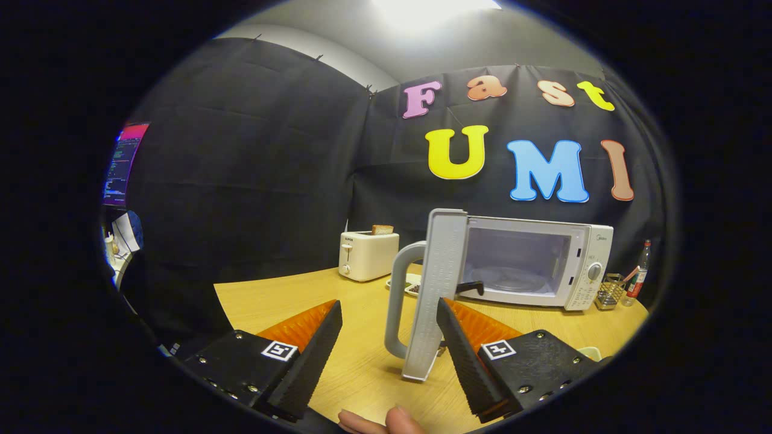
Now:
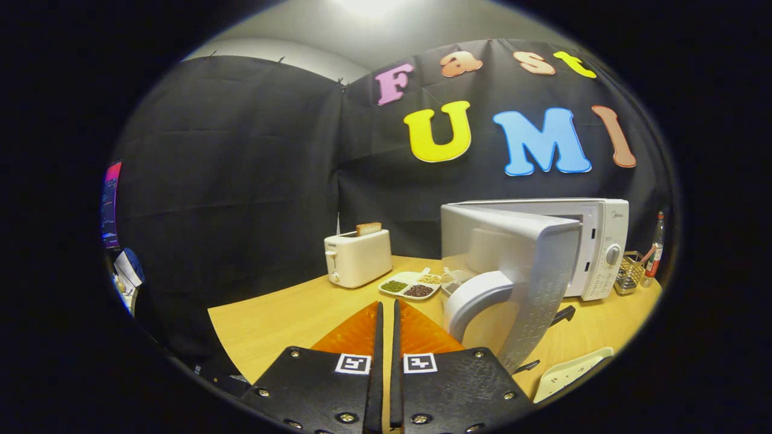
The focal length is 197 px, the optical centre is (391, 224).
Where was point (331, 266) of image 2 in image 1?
[343, 259]
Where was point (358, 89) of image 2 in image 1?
[385, 99]
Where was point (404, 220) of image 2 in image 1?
[412, 229]
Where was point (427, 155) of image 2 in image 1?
[442, 172]
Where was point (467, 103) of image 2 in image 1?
[486, 128]
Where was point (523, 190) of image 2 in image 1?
[524, 212]
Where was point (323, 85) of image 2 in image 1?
[353, 89]
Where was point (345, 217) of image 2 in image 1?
[355, 219]
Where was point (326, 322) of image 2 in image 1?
hidden
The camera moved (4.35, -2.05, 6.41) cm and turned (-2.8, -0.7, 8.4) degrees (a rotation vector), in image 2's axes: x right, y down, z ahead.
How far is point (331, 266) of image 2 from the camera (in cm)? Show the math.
Match in image 1: (343, 259)
Lens distortion: too large to triangulate
Estimated depth ≈ 51.8 cm
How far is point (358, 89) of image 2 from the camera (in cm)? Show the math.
Match in image 1: (385, 99)
Lens distortion: too large to triangulate
Estimated depth ≈ 90.2 cm
